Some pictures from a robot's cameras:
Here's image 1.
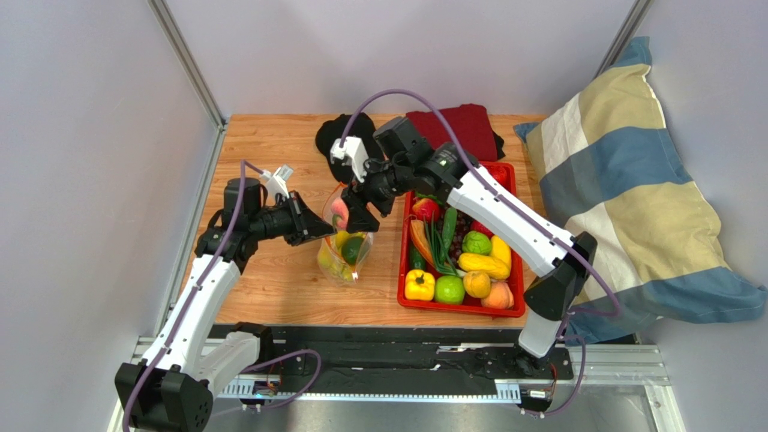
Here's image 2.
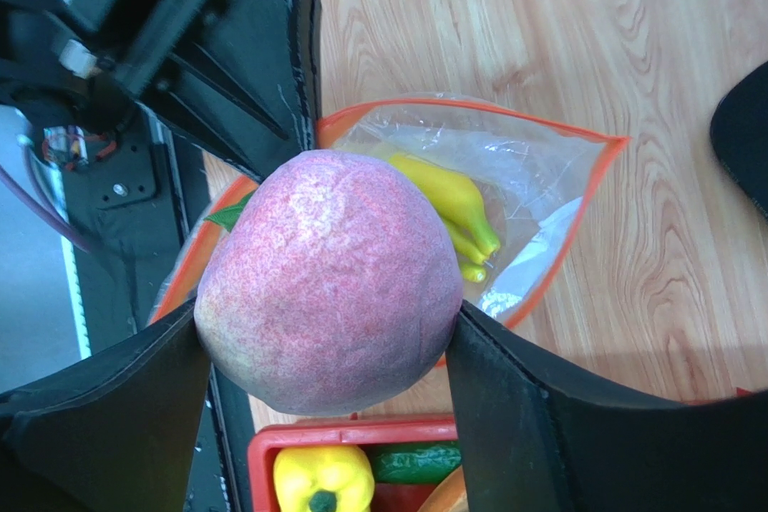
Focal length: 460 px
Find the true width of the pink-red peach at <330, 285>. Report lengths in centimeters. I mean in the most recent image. Probably around 6.4 cm.
